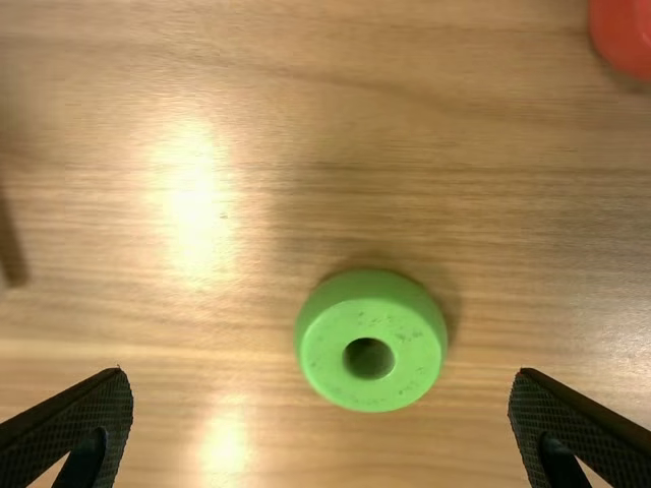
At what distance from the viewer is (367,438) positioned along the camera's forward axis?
0.174 meters

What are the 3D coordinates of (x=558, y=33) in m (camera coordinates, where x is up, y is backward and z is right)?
(0.059, -0.107, 0.066)

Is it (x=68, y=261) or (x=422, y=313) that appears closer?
(x=422, y=313)

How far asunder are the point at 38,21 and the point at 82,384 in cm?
11.2

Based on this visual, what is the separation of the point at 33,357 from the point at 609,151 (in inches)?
9.39

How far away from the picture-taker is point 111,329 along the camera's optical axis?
0.165 metres

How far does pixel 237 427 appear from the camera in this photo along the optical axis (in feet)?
0.588

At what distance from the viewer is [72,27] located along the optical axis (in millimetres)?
120

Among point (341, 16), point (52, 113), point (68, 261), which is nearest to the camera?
point (341, 16)

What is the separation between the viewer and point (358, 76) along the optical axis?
0.117 m

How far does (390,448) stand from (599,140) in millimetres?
145

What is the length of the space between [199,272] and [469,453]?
0.139 metres

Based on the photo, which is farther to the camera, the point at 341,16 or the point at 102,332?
the point at 102,332

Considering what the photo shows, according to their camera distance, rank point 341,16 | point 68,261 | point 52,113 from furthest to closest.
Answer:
point 68,261 → point 52,113 → point 341,16

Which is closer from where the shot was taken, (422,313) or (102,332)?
(422,313)

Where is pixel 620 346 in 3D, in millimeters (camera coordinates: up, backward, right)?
(-37, -143, 111)

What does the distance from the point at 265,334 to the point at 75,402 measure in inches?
3.40

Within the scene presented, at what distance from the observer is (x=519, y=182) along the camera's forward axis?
124 millimetres

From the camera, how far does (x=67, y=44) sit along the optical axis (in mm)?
122

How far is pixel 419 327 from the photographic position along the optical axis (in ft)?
0.411

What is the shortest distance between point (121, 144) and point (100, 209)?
0.089 feet

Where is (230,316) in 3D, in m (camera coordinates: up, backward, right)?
(-0.028, -0.156, -0.035)

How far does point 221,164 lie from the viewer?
0.132 meters
